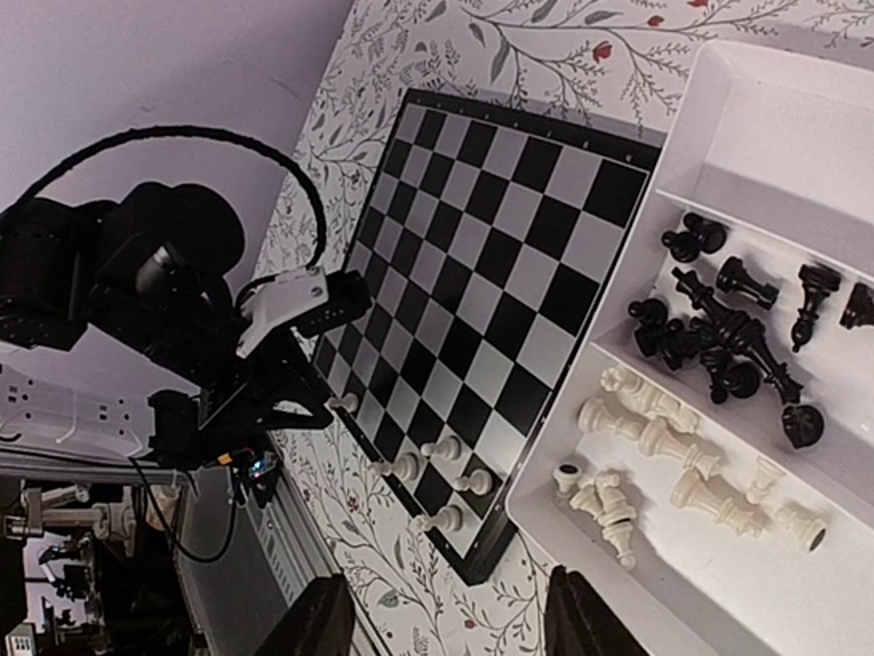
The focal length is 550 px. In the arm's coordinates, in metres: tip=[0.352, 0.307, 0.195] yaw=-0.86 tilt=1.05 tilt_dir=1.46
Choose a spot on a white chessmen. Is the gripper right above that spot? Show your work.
White chessmen: pixel (689, 492)
Spot straight below the gripper: (754, 496)
Offset right in the picture ≈ -0.027 m
Offset up in the picture ≈ 0.005 m
Picture right, in the arm's axes = (cos(yaw), sin(yaw)) = (cos(-0.86), sin(-0.86)) = (0.652, -0.758)
Picture up, in the arm's axes = (-sin(yaw), cos(yaw)) = (0.758, 0.652)
Move = offset right × picture right + offset up × picture up = -0.027 × (0.652, -0.758) + 0.005 × (0.758, 0.652) = (-0.014, 0.024) m
New position = tip + move = (0.352, 0.307) + (-0.014, 0.024) = (0.338, 0.331) m
Length of the move = √((-0.014)² + 0.024²) = 0.028 m
Lined up (within 0.02 m)? 0.028 ≥ 0.02, so no
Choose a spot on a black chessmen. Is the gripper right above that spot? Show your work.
Black chessmen: pixel (860, 314)
Spot straight below the gripper: (754, 496)
Offset right in the picture ≈ 0.059 m
Offset up in the picture ≈ 0.069 m
Picture right, in the arm's axes = (cos(yaw), sin(yaw)) = (cos(-0.86), sin(-0.86)) = (0.652, -0.758)
Picture up, in the arm's axes = (-sin(yaw), cos(yaw)) = (0.758, 0.652)
Move = offset right × picture right + offset up × picture up = 0.059 × (0.652, -0.758) + 0.069 × (0.758, 0.652) = (0.091, 0.000) m
New position = tip + move = (0.352, 0.307) + (0.091, 0.000) = (0.443, 0.307) m
Length of the move = √(0.091² + 0.000²) = 0.091 m
Lined up (within 0.02 m)? 0.091 ≥ 0.02, so no
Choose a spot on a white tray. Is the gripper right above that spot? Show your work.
White tray: pixel (813, 156)
Spot straight below the gripper: (754, 496)
Offset right in the picture ≈ 0.055 m
Offset up in the picture ≈ 0.147 m
Picture right, in the arm's axes = (cos(yaw), sin(yaw)) = (cos(-0.86), sin(-0.86)) = (0.652, -0.758)
Picture up, in the arm's axes = (-sin(yaw), cos(yaw)) = (0.758, 0.652)
Move = offset right × picture right + offset up × picture up = 0.055 × (0.652, -0.758) + 0.147 × (0.758, 0.652) = (0.147, 0.054) m
New position = tip + move = (0.352, 0.307) + (0.147, 0.054) = (0.499, 0.361) m
Length of the move = √(0.147² + 0.054²) = 0.157 m
Lined up (within 0.02 m)? 0.157 ≥ 0.02, so no
